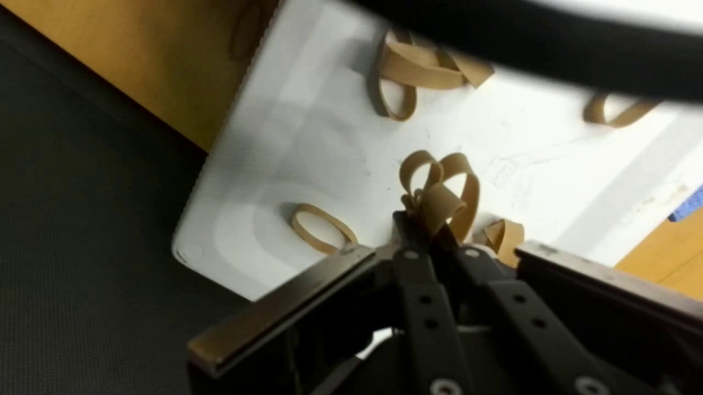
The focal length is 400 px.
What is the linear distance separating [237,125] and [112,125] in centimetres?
23.9

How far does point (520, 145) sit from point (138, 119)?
1.240ft

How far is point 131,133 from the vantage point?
423 mm

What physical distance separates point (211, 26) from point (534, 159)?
0.316 meters

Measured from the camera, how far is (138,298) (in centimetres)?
30.1

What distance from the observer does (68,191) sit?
0.332m

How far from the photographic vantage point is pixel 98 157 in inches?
14.85

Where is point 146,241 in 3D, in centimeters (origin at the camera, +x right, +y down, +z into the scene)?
(-17.1, 3.6, 33.7)

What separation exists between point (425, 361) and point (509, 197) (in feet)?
0.698

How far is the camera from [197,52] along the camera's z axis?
1.304 feet

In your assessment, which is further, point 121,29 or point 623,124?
point 121,29

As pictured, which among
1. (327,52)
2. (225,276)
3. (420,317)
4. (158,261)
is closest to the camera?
(420,317)

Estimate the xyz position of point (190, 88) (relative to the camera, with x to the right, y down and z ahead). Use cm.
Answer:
(-16.4, -11.2, 41.1)

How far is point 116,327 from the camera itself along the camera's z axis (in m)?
0.278

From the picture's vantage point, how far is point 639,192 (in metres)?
0.256

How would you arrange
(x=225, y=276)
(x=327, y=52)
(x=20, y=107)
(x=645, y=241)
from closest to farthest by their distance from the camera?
(x=327, y=52) < (x=225, y=276) < (x=20, y=107) < (x=645, y=241)

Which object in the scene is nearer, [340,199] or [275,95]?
[275,95]

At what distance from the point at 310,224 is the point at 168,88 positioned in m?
0.243

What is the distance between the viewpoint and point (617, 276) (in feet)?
0.362

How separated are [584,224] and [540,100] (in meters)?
0.091

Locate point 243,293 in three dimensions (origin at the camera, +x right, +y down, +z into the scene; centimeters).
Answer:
(-8.2, 7.3, 30.6)

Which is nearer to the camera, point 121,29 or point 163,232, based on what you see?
point 163,232

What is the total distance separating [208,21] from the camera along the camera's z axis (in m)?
0.386
